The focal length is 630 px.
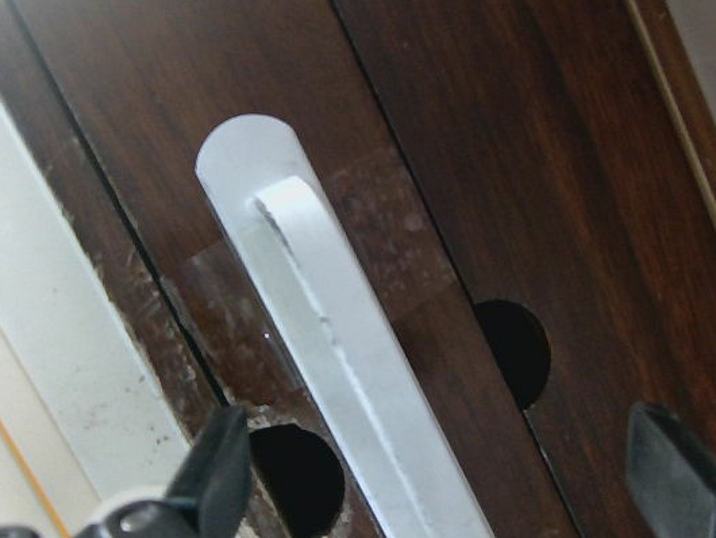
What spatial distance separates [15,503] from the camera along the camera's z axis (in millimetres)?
176

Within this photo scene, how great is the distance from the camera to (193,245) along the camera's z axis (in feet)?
0.585

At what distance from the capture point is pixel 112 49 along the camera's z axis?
17.2 centimetres

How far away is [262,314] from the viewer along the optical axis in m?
0.183

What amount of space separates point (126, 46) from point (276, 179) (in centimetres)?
5.3

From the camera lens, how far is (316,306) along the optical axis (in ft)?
0.499

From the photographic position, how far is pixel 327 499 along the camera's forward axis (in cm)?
19.2

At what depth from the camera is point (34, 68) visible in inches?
6.61

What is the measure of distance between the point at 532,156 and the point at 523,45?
0.118 ft

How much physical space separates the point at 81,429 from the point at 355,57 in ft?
0.431

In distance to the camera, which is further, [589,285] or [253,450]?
[589,285]

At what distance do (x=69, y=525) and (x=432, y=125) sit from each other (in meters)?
0.155

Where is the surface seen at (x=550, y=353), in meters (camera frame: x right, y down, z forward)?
(0.064, 0.028, 0.208)

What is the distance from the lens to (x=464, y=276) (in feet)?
0.656

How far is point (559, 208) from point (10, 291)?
0.165 metres

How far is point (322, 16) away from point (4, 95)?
88mm

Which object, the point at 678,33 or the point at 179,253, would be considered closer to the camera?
the point at 179,253

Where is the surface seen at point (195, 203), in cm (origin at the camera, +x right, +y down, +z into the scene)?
(-4.5, -1.8, 17.8)

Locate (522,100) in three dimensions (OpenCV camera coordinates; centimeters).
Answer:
(5.3, -5.5, 20.2)

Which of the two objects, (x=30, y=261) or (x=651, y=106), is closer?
(x=30, y=261)

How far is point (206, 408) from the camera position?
0.592ft
